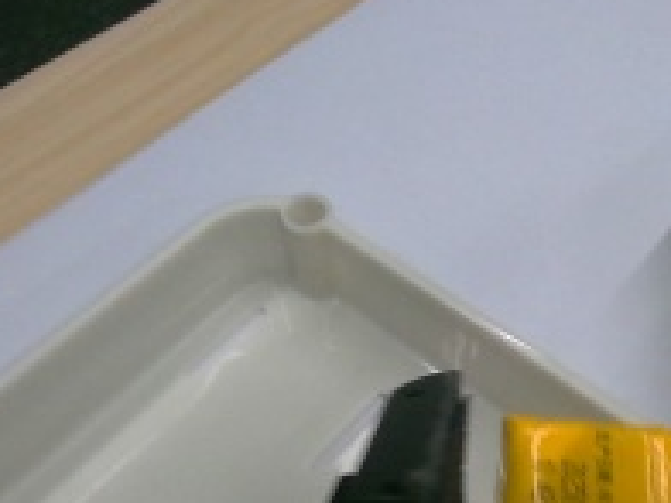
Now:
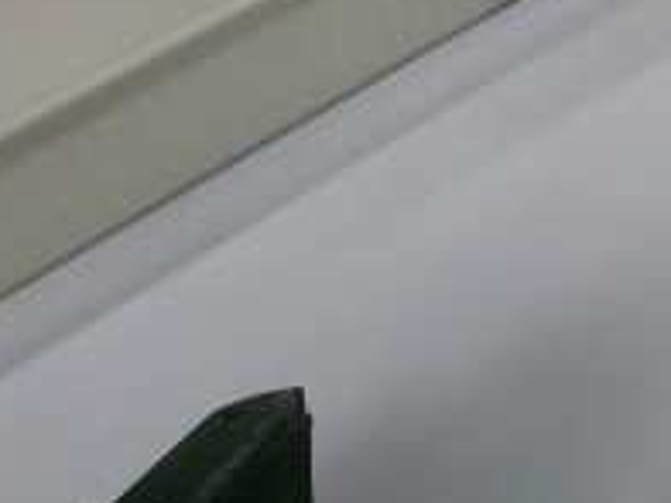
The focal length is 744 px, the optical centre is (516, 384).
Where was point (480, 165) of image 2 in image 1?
out of view
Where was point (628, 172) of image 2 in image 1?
out of view
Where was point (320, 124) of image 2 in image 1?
out of view
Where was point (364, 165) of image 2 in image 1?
out of view
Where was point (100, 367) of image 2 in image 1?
out of view
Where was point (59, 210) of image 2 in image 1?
out of view
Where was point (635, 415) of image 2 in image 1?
out of view
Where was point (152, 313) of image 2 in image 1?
out of view
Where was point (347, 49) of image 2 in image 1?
out of view
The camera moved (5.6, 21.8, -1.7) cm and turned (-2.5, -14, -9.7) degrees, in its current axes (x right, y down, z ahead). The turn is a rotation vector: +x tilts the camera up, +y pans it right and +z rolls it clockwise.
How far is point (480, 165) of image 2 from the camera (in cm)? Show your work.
Same point in image 1: out of view, so can't triangulate
Estimated depth ≈ 18.5 cm
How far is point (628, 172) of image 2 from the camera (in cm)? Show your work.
Same point in image 1: out of view, so can't triangulate
Estimated depth ≈ 18.2 cm
